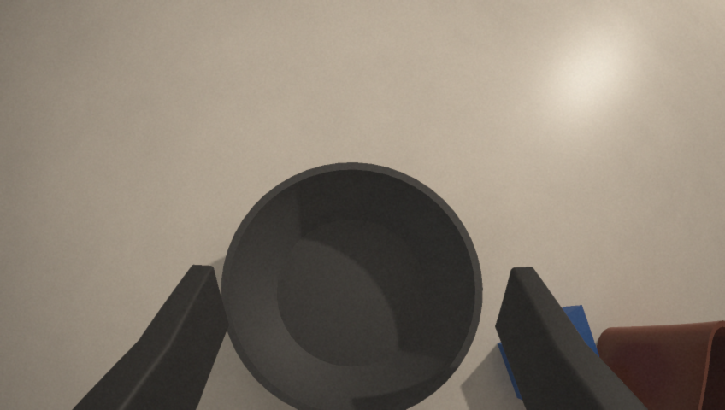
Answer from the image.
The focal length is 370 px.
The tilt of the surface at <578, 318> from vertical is 90°.
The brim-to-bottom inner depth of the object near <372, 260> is 2cm.
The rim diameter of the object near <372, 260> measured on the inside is 8cm.
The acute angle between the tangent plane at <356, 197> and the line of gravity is 38°.
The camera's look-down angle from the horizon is 73°.
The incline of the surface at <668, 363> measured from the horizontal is 90°.
